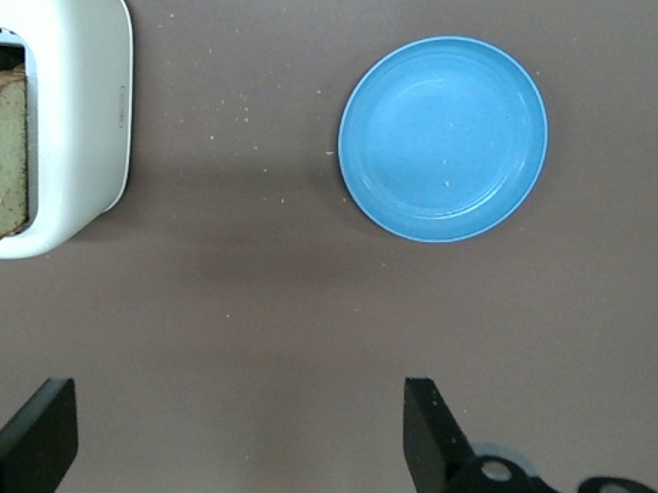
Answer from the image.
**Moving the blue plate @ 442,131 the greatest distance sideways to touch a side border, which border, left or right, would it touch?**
left

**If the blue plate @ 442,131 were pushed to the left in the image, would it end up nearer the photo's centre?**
yes

